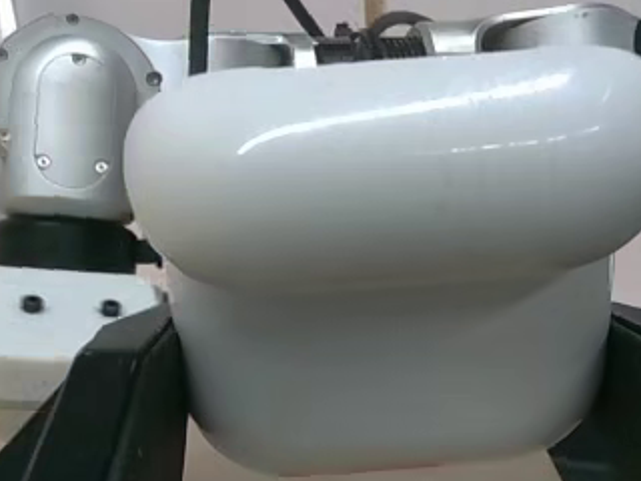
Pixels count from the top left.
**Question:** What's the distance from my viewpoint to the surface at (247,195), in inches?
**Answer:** 2.8 inches.

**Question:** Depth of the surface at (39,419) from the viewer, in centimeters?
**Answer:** 7.2 centimeters.

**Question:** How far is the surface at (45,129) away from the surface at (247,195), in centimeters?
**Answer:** 21.8 centimeters.

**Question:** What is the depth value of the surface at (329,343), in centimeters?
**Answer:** 8.6 centimeters.

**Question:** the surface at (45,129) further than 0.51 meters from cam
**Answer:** No.

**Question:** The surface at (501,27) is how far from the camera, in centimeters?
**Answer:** 33.2 centimeters.

